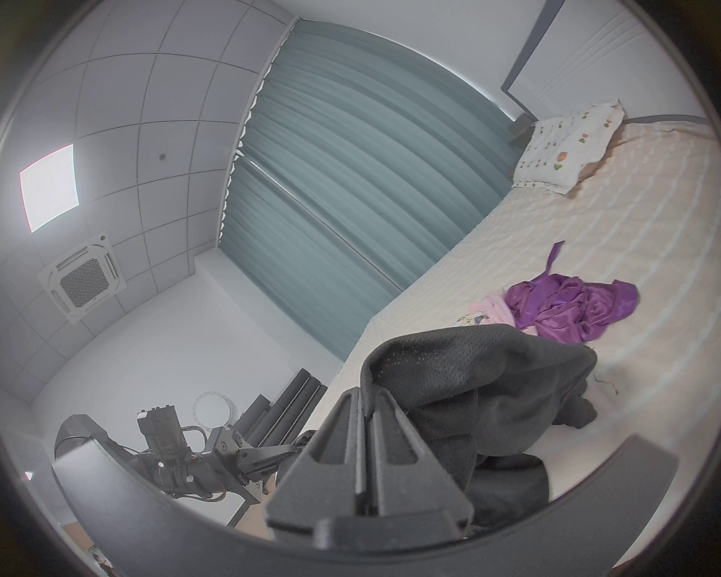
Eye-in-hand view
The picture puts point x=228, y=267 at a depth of two hundred seventy-two centimetres.
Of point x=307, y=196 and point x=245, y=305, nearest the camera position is point x=307, y=196.
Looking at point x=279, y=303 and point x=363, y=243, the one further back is point x=279, y=303.
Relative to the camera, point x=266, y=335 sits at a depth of two hundred fifty-three centimetres.
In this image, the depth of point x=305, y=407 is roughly two hundred twenty-three centimetres.
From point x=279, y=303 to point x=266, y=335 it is fifty-three centimetres.
